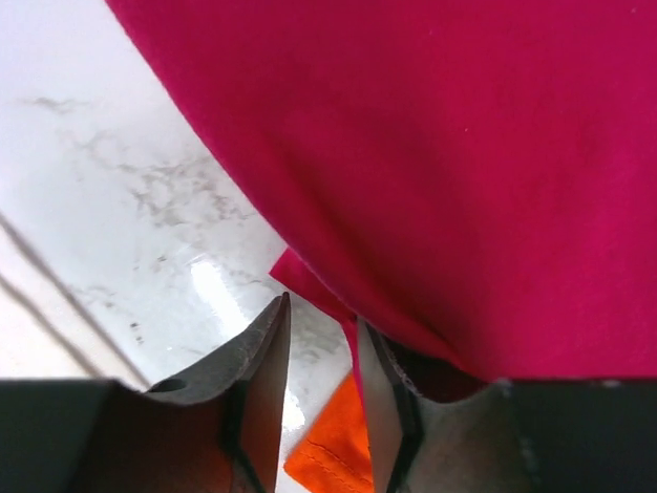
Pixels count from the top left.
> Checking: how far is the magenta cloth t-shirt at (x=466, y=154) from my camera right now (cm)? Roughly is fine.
13 cm
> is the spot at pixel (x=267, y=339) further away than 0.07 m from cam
yes
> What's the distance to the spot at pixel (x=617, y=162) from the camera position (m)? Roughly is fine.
0.13 m
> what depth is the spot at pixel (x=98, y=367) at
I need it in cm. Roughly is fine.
16 cm
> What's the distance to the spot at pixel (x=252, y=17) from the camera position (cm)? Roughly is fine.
13 cm
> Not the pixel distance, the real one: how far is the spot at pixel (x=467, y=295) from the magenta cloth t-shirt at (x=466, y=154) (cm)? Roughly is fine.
5 cm
